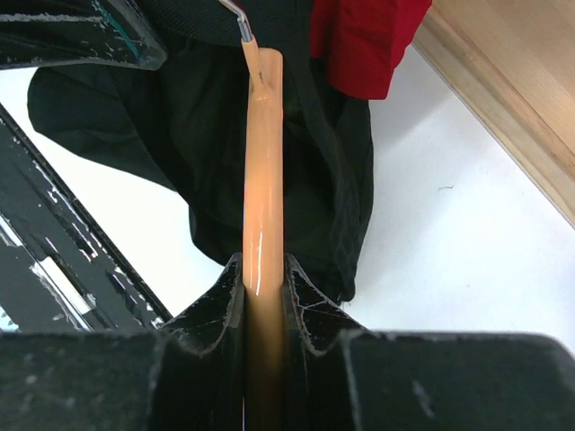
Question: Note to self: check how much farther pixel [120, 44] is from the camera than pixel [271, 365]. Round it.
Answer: about 3cm

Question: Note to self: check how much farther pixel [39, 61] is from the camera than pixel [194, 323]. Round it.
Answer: about 5cm

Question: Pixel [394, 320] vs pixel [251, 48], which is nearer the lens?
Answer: pixel [251, 48]

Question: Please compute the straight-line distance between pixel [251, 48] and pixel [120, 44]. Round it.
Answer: about 5cm

